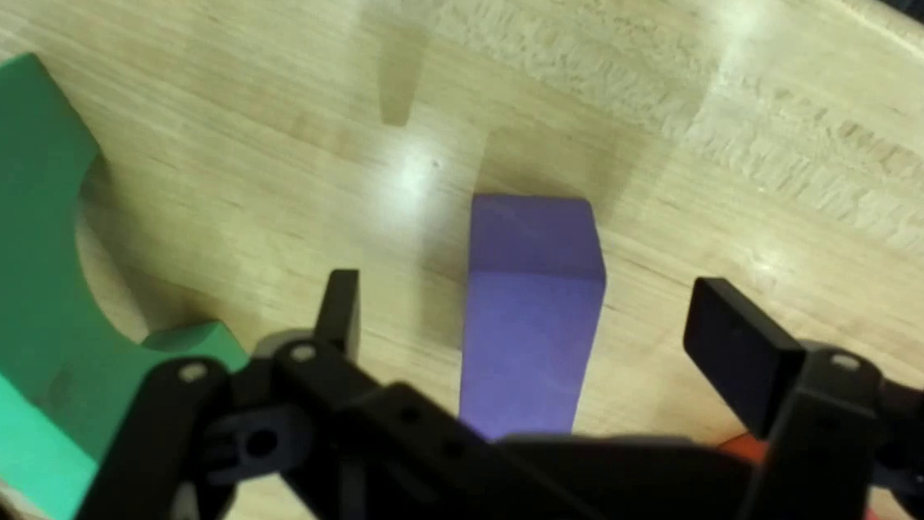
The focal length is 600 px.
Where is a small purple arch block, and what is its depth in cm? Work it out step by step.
Position in the image: (536, 260)
Endpoints: (465, 314), (597, 323)
Span in pixels = sqrt((597 - 465)^2 + (323 - 314)^2) = 132 px
Actual span: about 3.6 cm
Distance from the camera = focal length * actual span / span in pixels = 600 * 3.6 / 132 = 16.4 cm
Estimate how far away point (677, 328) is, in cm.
22.2
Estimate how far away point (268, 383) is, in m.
0.110
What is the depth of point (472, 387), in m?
0.186
